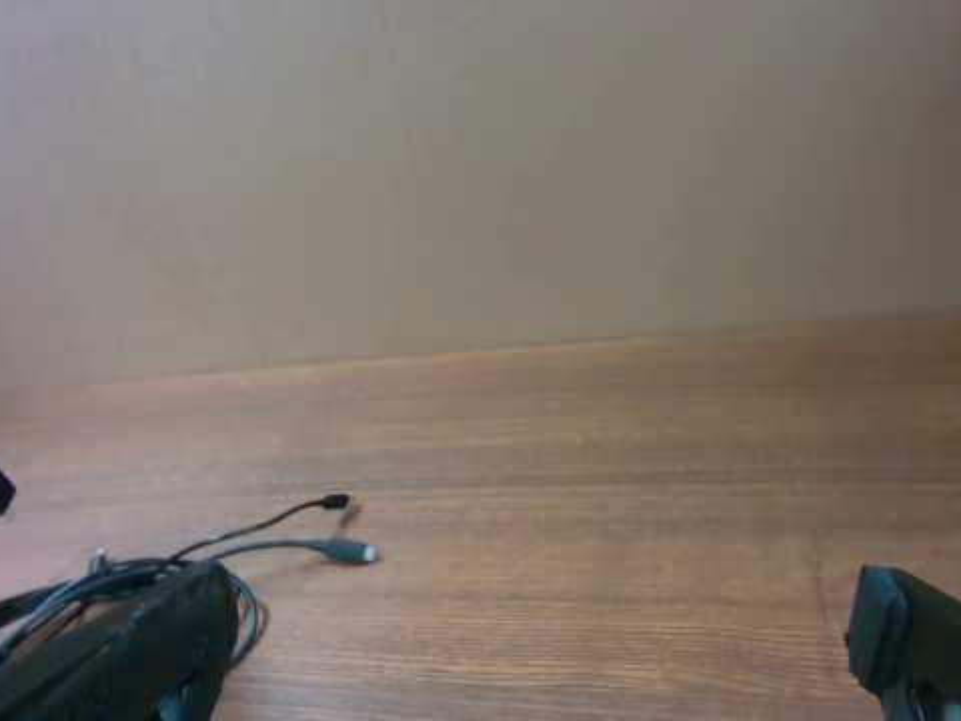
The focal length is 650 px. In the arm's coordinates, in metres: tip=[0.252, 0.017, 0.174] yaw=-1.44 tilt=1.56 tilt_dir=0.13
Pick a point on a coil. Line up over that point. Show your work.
Coil: at (41, 599)
Where the gripper would land: below the picture
Offset right in the picture ≈ -0.337 m
Offset up in the picture ≈ 0.212 m
Picture right, in the arm's axes = (cos(yaw), sin(yaw)) = (cos(-1.44), sin(-1.44)) = (0.130, -0.991)
Picture up, in the arm's axes = (-sin(yaw), cos(yaw)) = (0.991, 0.130)
Move = offset right * picture right + offset up * picture up = -0.337 * (0.130, -0.991) + 0.212 * (0.991, 0.130) = (0.166, 0.362) m
Target = tip + move = (0.252, 0.017) + (0.166, 0.362) = (0.418, 0.379) m
Distance to move = sqrt(0.166^2 + 0.362^2) = 0.398 m
Lined up before the move (within 0.02 m)? 0.398 >= 0.02, so no
